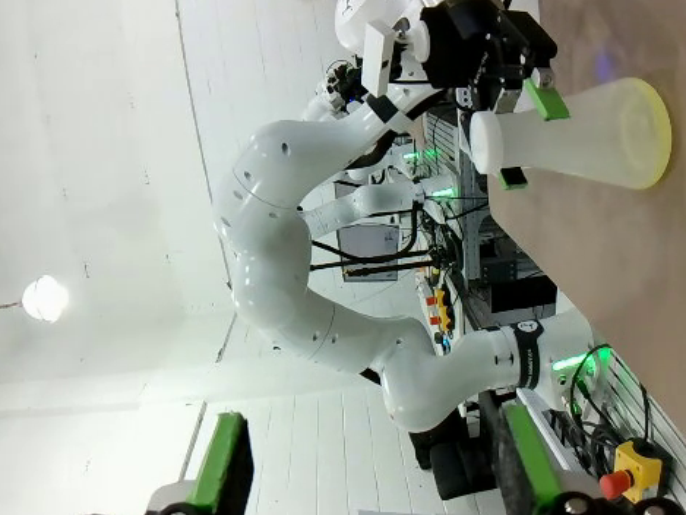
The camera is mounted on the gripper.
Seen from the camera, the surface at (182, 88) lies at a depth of 3.885 meters.
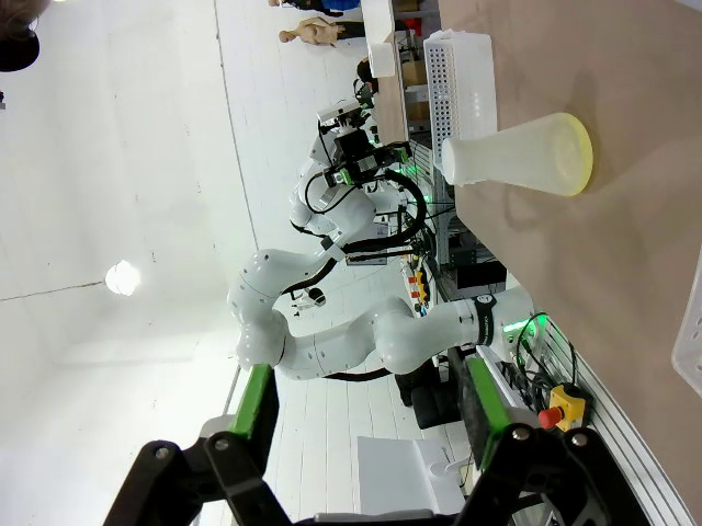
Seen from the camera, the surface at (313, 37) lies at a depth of 3.595 meters.
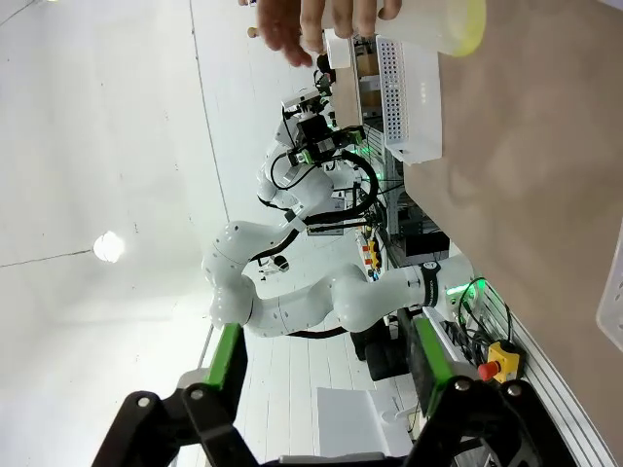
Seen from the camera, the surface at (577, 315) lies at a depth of 0.319 meters.
